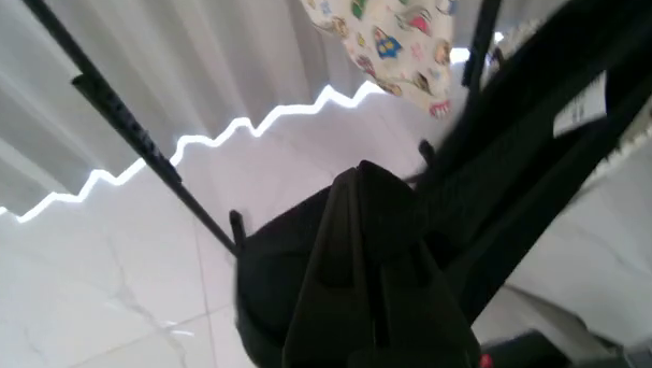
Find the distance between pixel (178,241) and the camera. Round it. 117 centimetres
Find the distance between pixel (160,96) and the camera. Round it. 115 centimetres
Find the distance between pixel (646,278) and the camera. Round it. 95 centimetres
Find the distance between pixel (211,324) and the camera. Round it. 101 centimetres
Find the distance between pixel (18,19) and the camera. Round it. 82 centimetres
